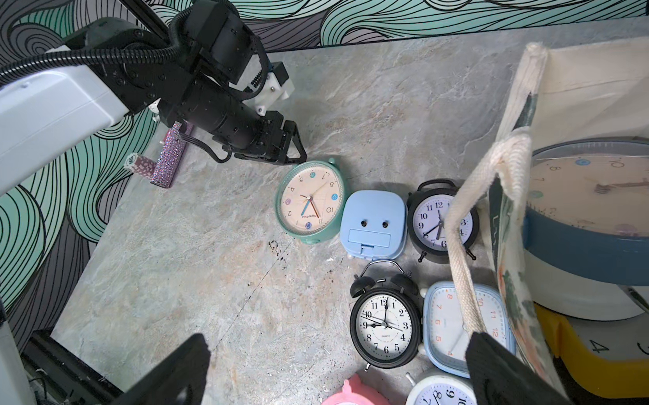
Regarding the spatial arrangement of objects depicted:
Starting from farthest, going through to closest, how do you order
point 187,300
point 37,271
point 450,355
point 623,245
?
point 37,271, point 187,300, point 450,355, point 623,245

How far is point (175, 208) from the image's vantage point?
1.845 ft

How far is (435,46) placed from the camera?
0.476m

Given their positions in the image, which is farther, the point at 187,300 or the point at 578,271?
the point at 187,300

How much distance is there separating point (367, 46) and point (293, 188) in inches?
12.86

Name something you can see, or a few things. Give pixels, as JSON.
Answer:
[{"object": "canvas bag", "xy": [600, 89]}]

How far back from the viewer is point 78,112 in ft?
0.784

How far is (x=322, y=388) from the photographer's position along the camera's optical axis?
34.5 cm

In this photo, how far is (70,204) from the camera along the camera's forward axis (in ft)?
2.042

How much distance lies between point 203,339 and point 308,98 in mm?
507

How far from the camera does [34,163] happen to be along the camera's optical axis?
23.8 cm

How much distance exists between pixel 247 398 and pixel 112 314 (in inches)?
13.38

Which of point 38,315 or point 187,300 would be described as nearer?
point 187,300

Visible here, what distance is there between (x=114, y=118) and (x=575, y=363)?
0.456 meters

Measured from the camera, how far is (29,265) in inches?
22.85

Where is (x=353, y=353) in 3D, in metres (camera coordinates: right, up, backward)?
(0.039, -0.185, -0.346)

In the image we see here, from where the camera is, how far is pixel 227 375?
1.294 feet

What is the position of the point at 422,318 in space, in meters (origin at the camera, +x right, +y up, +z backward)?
(0.118, -0.129, -0.311)
